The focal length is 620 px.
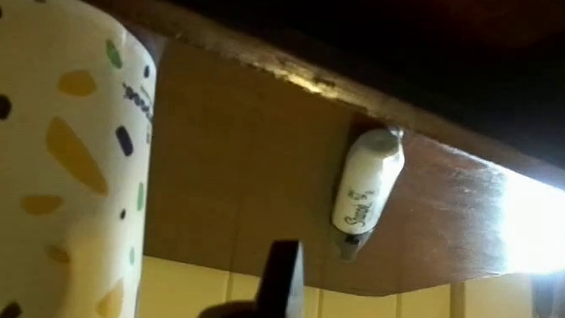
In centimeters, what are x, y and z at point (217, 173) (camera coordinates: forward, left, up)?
(27.2, 2.7, -0.7)

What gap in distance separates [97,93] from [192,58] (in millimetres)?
35

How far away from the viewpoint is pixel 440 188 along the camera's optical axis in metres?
0.26

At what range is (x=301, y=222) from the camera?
0.33 m

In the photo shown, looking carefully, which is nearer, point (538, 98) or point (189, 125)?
point (189, 125)

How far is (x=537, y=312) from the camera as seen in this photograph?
2.069 feet

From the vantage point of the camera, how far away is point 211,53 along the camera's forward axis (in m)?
0.18

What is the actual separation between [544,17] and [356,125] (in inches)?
6.89

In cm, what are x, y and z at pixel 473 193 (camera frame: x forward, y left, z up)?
(26.3, -8.3, -1.5)

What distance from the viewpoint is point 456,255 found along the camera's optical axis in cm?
35.9

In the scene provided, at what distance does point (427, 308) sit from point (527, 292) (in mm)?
145

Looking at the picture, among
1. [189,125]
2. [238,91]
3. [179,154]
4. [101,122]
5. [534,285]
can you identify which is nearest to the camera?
[101,122]

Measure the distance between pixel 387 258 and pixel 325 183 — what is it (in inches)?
5.07

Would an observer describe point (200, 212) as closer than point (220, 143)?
No

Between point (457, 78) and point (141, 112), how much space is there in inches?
9.94

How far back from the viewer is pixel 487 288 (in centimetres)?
59.8

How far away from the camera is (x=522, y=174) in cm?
24.1

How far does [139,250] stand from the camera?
0.558 ft

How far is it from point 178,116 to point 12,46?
0.07 m

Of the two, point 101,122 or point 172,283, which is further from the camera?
point 172,283

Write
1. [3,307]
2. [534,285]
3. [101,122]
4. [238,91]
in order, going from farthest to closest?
[534,285]
[238,91]
[101,122]
[3,307]

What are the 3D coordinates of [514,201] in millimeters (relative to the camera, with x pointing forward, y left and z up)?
(267, -103, -19)

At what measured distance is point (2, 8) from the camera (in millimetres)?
159
